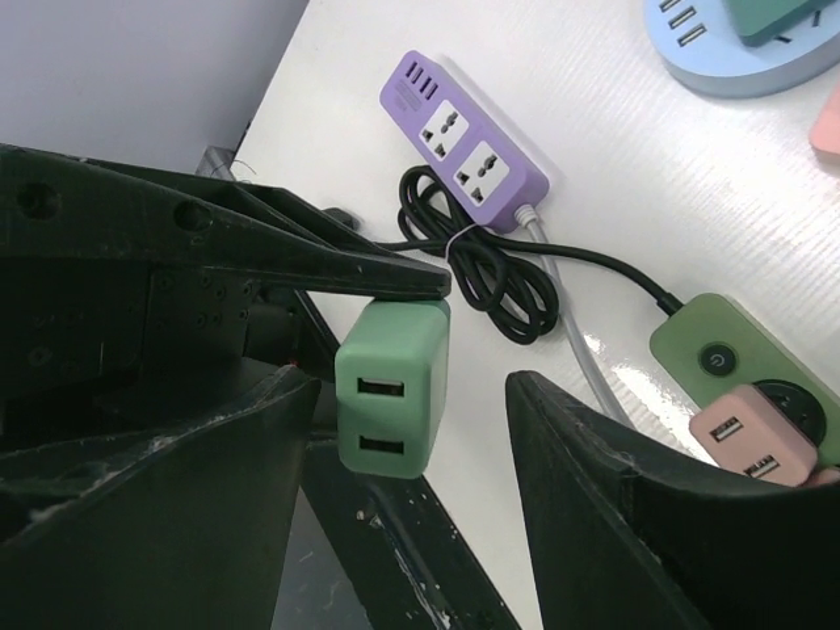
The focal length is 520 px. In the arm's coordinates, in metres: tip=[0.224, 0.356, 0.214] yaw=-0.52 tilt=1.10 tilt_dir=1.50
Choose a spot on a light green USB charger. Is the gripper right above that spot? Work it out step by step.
Light green USB charger: pixel (391, 360)
Spot straight below the gripper: (407, 375)
Error right in the image: about 0.011 m (as if seen from straight overhead; perspective puts the point's pixel left of the landing spot)
Error up in the image: about 0.005 m
Image right, in the arm's axes = (cos(yaw), sin(yaw)) = (cos(-0.52), sin(-0.52)) = (0.868, -0.497)
Image up, in the arm's axes = (-sin(yaw), cos(yaw)) = (0.497, 0.868)
Move = error right * image right + error up * image up = 0.011 * (0.868, -0.497) + 0.005 * (0.497, 0.868) = (0.012, -0.001) m
Target = tip + move = (0.224, 0.356) + (0.012, -0.001) = (0.236, 0.355) m
Distance to move = sqrt(0.012^2 + (-0.001)^2) = 0.012 m
Lined up (within 0.02 m)? 0.012 < 0.02, so yes
